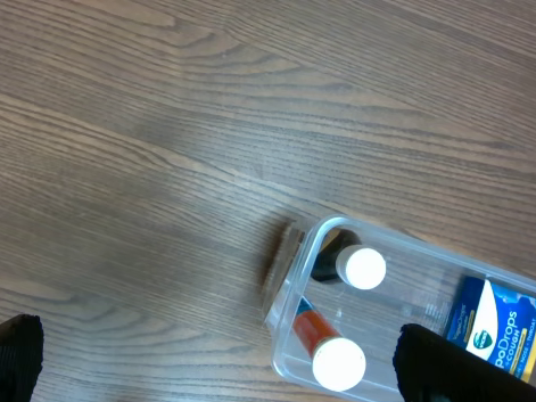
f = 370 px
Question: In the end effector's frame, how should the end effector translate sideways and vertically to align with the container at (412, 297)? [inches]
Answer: You'd move 8.1 inches to the right and 7.3 inches down.

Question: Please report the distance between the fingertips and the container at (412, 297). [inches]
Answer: 14.3 inches from the fingertips.

